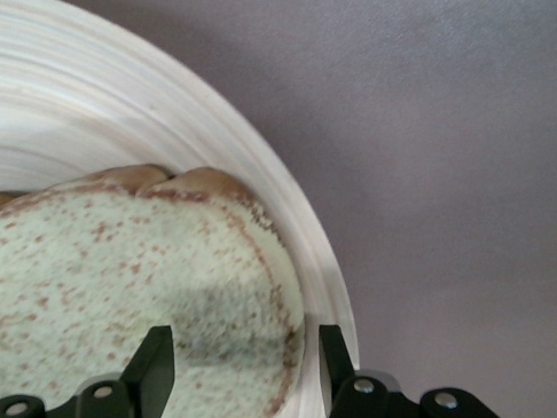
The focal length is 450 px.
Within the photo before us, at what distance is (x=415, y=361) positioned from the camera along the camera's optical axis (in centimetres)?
21.8

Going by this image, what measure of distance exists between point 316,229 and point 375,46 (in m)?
0.08

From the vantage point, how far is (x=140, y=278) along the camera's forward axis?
0.16 meters

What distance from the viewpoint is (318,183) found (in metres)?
0.20

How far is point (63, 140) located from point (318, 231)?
0.10 meters

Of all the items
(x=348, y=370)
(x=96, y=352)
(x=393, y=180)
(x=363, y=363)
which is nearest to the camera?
(x=348, y=370)

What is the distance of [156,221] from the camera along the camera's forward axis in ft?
0.50

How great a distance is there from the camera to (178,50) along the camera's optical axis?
0.18 metres

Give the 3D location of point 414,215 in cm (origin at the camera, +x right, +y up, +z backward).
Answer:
(6.1, -0.3, -19.9)

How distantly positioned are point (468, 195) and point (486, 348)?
78mm

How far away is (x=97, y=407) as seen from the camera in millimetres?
110

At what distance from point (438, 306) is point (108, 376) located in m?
0.15

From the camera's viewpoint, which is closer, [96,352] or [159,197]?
[159,197]

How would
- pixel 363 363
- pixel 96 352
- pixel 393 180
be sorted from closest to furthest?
pixel 96 352
pixel 393 180
pixel 363 363

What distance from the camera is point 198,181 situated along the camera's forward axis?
15.2 centimetres

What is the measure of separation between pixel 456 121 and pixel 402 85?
0.03m

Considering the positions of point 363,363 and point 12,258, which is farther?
point 363,363

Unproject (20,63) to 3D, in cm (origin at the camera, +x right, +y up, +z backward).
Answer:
(-8.8, 5.0, -14.7)

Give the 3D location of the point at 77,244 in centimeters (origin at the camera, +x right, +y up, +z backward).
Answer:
(-7.1, -1.3, -15.7)

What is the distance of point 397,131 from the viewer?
18.9 cm

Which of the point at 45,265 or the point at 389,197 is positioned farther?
the point at 389,197

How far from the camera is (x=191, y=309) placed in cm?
16.1

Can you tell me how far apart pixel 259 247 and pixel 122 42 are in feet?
0.26
